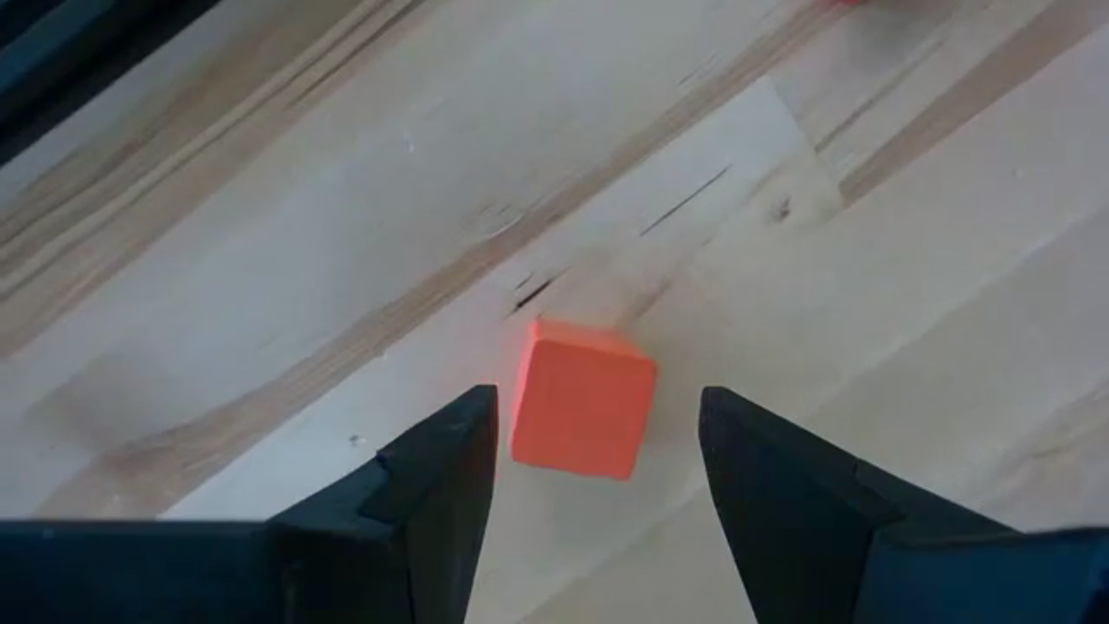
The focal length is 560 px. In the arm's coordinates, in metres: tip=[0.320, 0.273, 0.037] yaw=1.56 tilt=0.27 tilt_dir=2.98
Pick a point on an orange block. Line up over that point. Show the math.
Orange block: at (586, 373)
Going straight down, the gripper lands at: (600, 395)
Error right in the image ~ -0.003 m
Error up in the image ~ 0.005 m
Image right, in the arm's axes = (cos(yaw), sin(yaw)) = (cos(1.56), sin(1.56)) = (0.011, 1.000)
Image up, in the arm's axes = (-sin(yaw), cos(yaw)) = (-1.000, 0.011)
Move = error right * image right + error up * image up = -0.003 * (0.011, 1.000) + 0.005 * (-1.000, 0.011) = (-0.005, -0.003) m
Target = tip + move = (0.320, 0.273) + (-0.005, -0.003) = (0.315, 0.270) m
Distance to move = sqrt((-0.005)**2 + (-0.003)**2) = 0.006 m
Lined up to begin with (within 0.02 m)? 0.006 < 0.02, so yes
